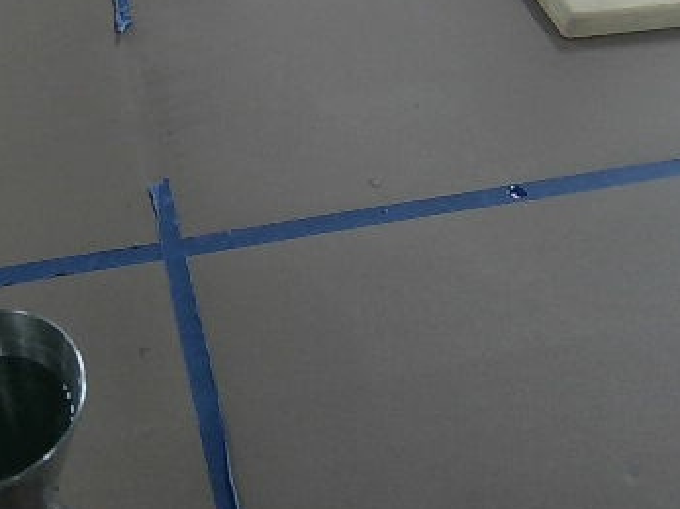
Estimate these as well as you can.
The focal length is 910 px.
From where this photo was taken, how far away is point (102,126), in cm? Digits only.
43.0
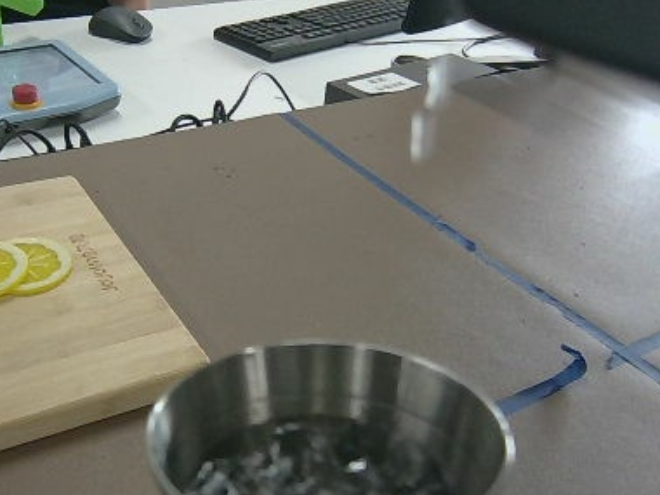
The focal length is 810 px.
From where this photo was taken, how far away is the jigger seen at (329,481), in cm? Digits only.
14.2
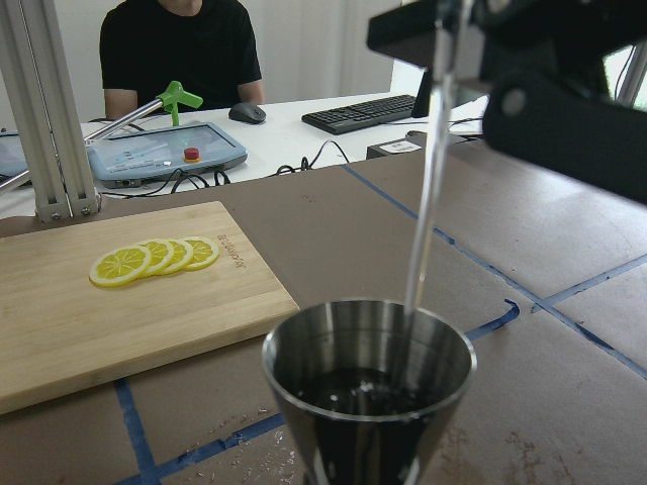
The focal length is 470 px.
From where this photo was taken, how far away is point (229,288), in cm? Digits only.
44.9
